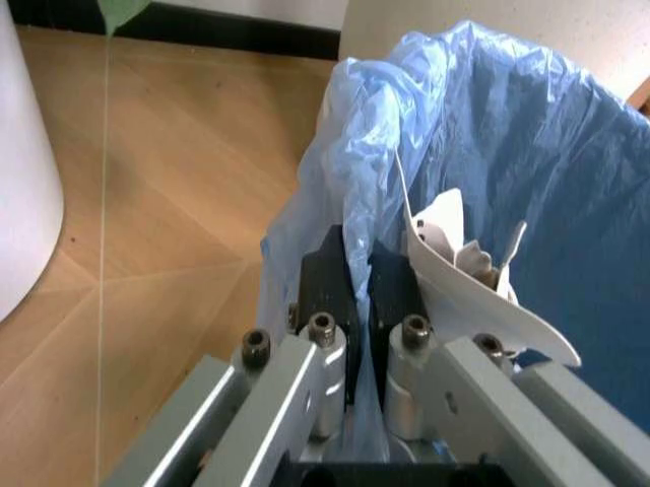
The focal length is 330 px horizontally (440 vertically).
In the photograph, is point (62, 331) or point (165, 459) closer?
point (165, 459)

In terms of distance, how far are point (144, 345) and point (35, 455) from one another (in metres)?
0.130

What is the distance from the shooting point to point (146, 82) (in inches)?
25.41

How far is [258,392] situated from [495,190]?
0.184m

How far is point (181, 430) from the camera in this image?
0.067m

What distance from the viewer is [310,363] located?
0.254ft

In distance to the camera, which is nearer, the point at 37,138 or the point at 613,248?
the point at 613,248

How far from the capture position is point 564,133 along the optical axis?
7.08 inches

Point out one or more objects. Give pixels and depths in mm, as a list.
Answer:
- crinkly blue bag (508, 162): 191 mm

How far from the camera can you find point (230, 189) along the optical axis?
59.2cm

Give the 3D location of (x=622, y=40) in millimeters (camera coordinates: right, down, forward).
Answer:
(292, -150, 318)

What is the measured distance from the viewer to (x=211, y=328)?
0.470m

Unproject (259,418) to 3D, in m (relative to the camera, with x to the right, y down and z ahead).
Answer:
(-0.013, 0.026, 0.066)

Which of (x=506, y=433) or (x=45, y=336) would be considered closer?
(x=506, y=433)

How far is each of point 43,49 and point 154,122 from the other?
227 millimetres

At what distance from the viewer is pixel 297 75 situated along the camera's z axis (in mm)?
809

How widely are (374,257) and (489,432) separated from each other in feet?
0.190

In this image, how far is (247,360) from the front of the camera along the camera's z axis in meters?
0.090
